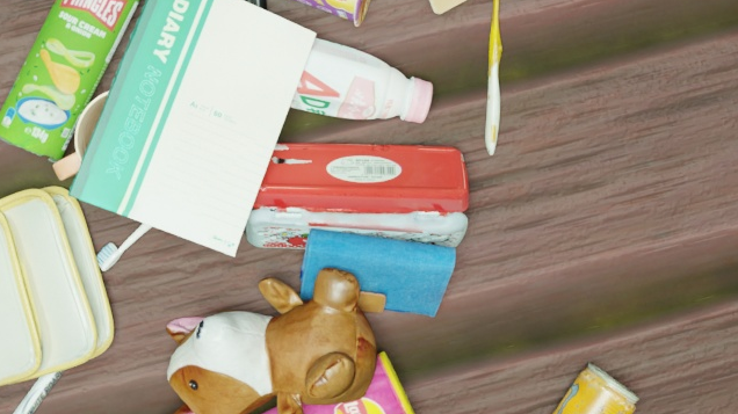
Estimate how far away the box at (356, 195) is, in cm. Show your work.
Opposite edges: (257, 197), (468, 195)
True span ≈ 19.5 cm
Span in the image = sqrt((468 - 257)^2 + (197 - 195)^2) = 211 px
Focal length ≈ 1060 px
Depth = focal length * true span / span in the image = 1060 * 19.5 / 211 = 98.0 cm
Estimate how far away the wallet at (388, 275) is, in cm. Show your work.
Opposite edges: (302, 261), (449, 282)
True span ≈ 13.5 cm
Span in the image = sqrt((449 - 302)^2 + (282 - 261)^2) = 148 px
Depth = focal length * true span / span in the image = 1060 * 13.5 / 148 = 96.7 cm
